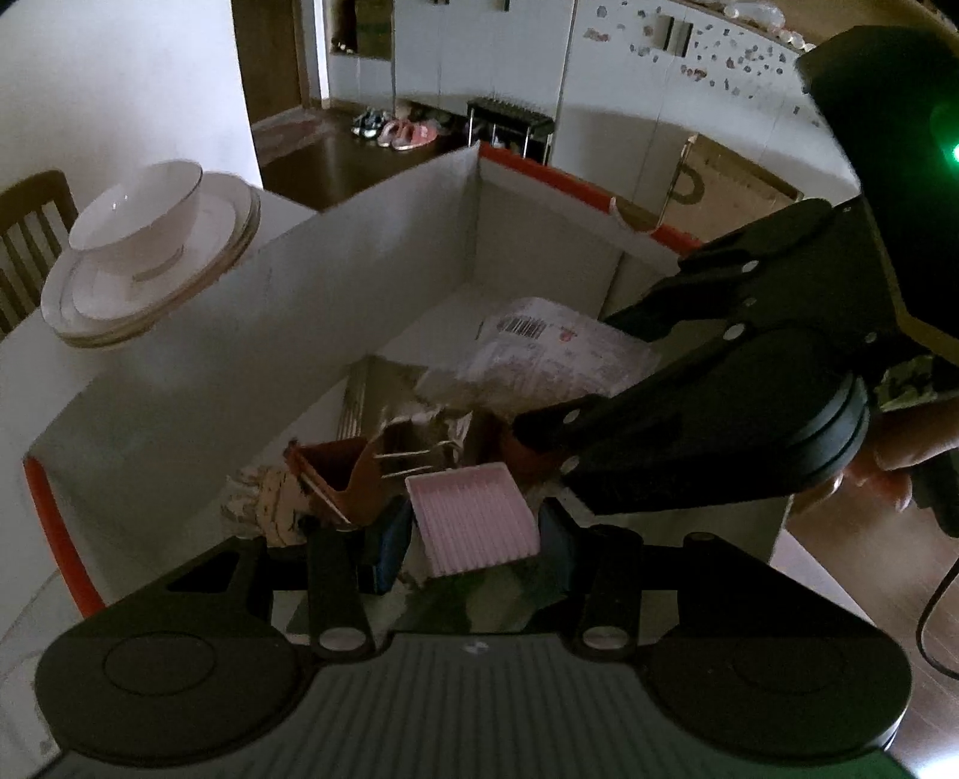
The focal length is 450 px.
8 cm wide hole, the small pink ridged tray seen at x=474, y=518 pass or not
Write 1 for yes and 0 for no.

1

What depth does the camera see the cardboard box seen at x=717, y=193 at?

125.3 cm

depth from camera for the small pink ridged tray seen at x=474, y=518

15.2 cm

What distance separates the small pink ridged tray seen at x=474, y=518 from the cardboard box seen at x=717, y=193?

156.4 cm

